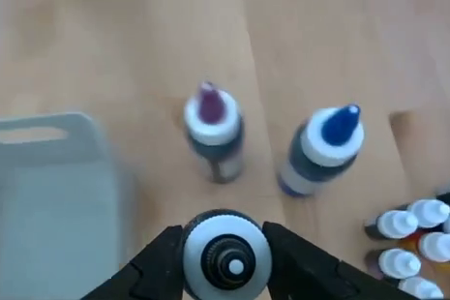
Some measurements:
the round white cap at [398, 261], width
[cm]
~1.7 cm

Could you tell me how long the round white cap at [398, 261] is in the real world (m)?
~0.025 m

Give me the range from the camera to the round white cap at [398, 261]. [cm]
~18.5 cm

